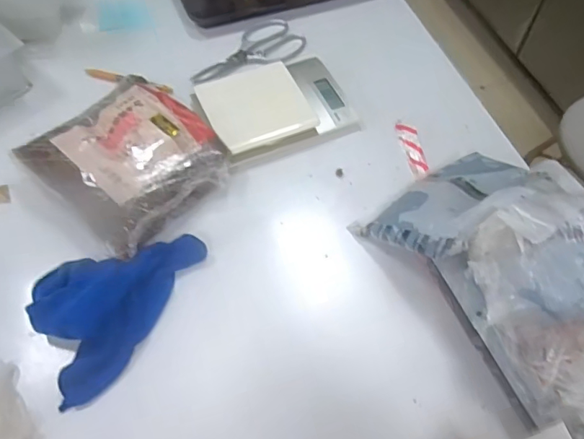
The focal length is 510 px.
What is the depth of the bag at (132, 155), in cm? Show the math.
Endpoints: (71, 204), (190, 108)
Real size ≈ 19.2 cm
Apparent size = √((190 - 71)² + (204 - 108)²) = 153 px
Distance from the camera = focal length × real size / apparent size = 510 × 19.2 / 153 = 64.0 cm
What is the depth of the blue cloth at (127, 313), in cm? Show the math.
Endpoints: (25, 311), (206, 249)
Real size ≈ 21.0 cm
Apparent size = √((206 - 25)² + (311 - 249)²) = 191 px
Distance from the camera = focal length × real size / apparent size = 510 × 21.0 / 191 = 56.1 cm
